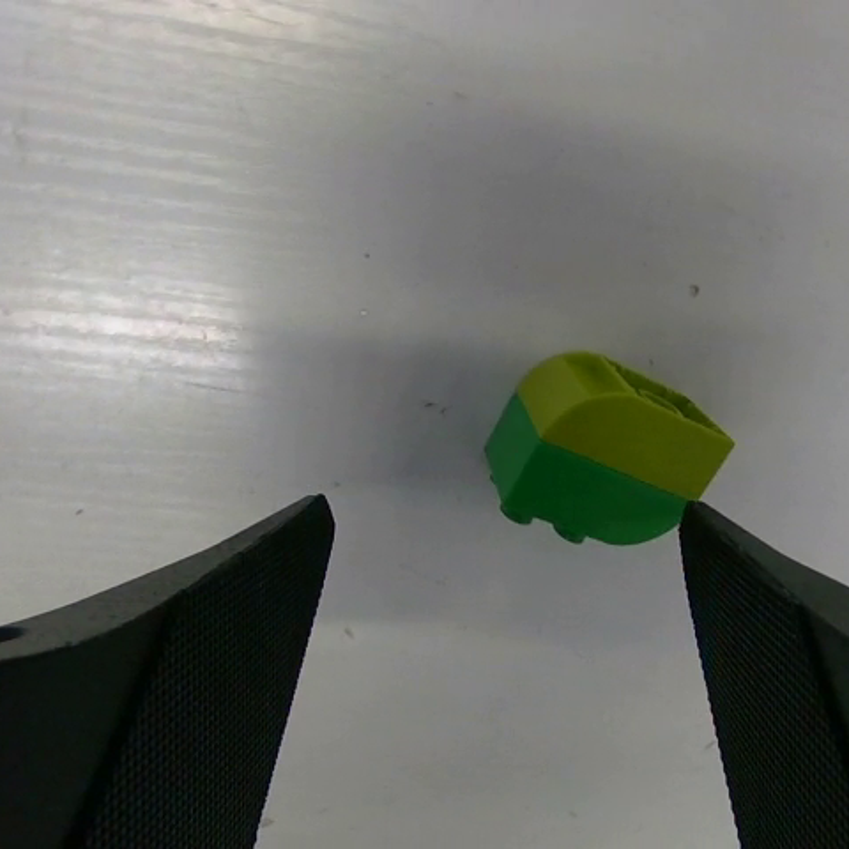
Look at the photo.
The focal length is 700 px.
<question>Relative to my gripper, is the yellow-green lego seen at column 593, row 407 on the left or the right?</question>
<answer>right</answer>
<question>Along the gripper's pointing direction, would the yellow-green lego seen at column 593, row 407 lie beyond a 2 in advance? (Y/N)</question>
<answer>N</answer>
